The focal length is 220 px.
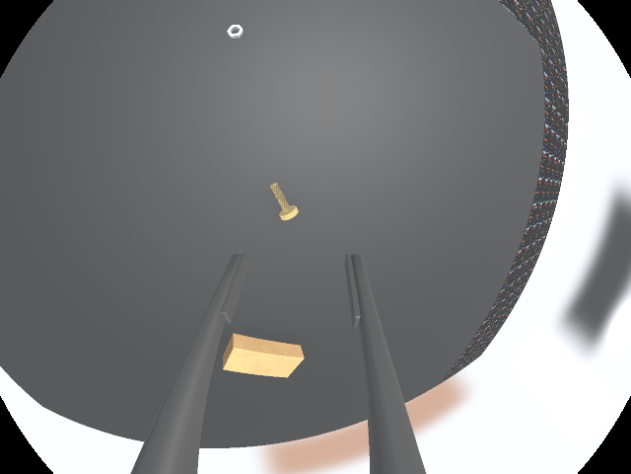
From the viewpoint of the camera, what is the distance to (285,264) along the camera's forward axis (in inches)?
7.63

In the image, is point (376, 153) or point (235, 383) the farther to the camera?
point (235, 383)

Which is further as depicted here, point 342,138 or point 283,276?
point 283,276

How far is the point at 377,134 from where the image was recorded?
0.164 metres

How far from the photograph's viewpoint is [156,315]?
17.8 cm

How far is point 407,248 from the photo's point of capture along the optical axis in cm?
22.9

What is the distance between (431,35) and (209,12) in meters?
0.198

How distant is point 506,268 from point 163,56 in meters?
0.641

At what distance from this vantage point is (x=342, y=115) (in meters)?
0.150

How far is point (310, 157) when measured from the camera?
15.9 centimetres

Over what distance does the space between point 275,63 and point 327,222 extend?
135mm

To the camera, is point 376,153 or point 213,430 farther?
point 213,430

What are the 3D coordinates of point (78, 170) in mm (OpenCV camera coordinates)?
(-198, -56, 99)

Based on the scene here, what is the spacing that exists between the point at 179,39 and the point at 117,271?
20.4 cm

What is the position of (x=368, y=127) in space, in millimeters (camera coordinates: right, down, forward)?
(43, -88, 160)

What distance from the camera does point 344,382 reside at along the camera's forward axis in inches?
13.47

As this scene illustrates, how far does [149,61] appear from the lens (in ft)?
0.291
